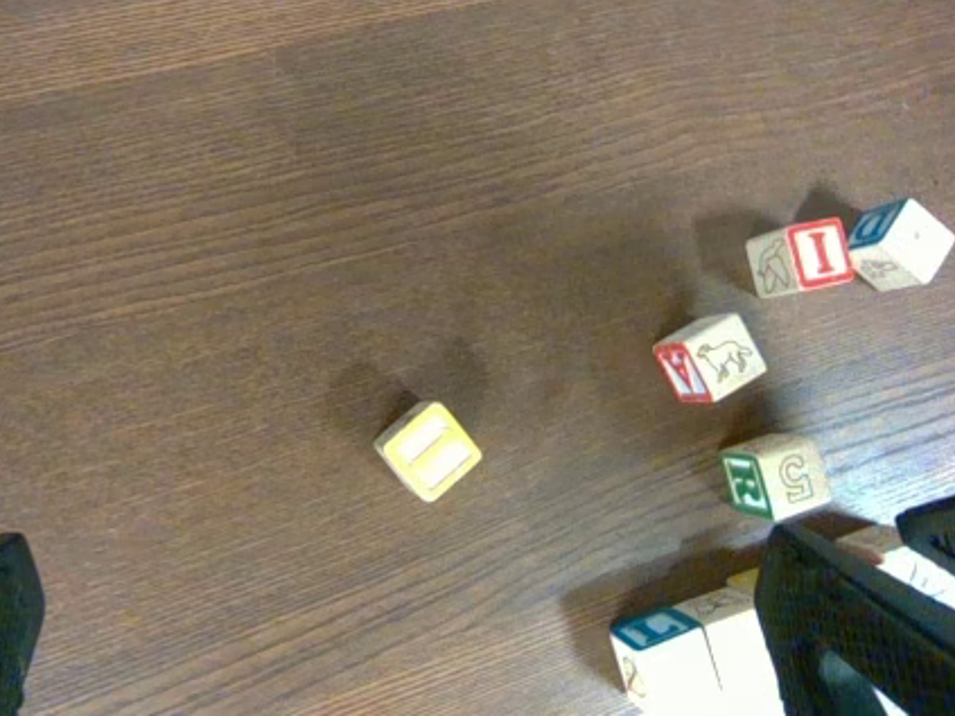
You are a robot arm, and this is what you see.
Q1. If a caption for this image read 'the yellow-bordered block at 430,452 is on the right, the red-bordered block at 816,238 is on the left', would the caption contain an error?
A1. yes

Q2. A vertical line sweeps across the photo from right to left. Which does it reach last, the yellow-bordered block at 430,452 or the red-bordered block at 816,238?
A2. the yellow-bordered block

